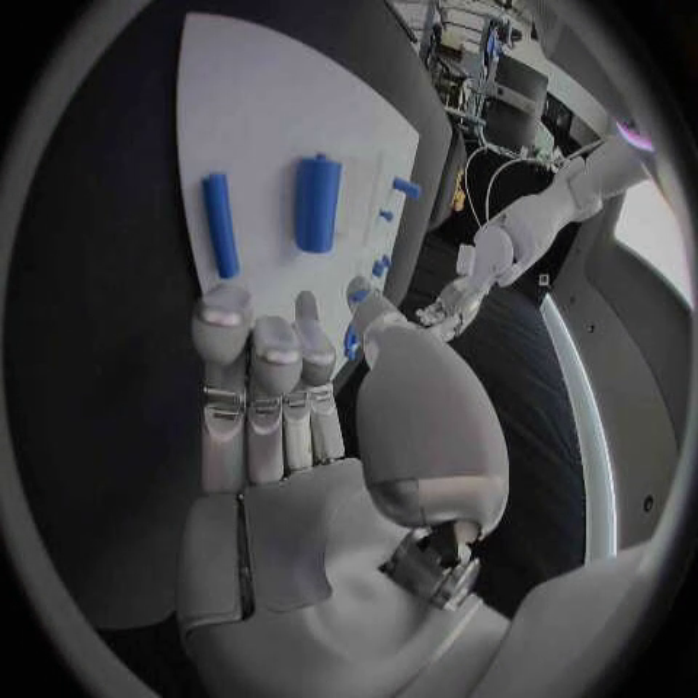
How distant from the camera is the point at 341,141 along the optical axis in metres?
0.147

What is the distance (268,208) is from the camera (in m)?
0.125

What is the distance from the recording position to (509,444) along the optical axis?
2.503 ft

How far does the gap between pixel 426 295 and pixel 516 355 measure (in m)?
0.841

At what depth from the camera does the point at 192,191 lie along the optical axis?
0.075 metres

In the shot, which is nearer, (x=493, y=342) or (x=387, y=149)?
(x=387, y=149)

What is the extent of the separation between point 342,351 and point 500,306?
203.9 cm

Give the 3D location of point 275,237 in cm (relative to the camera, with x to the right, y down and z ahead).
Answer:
(-5.7, -7.2, 14.4)

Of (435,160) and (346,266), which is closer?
(346,266)

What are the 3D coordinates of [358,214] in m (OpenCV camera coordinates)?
(0.016, -0.137, 0.229)

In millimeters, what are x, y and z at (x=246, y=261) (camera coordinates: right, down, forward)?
(-75, -52, 131)

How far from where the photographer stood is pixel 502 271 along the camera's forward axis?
0.295m

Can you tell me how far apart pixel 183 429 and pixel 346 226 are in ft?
0.793

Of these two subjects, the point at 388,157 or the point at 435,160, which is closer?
the point at 388,157

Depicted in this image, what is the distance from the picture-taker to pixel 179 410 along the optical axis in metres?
0.122

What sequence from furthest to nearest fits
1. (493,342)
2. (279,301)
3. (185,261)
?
(493,342) > (279,301) > (185,261)

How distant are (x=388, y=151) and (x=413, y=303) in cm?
123.8

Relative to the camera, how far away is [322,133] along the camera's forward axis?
12.6 cm

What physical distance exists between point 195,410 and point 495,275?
0.481 metres

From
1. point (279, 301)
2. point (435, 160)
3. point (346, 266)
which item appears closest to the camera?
point (279, 301)

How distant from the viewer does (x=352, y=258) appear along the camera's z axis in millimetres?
268

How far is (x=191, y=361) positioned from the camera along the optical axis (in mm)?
122

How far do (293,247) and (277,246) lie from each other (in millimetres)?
19
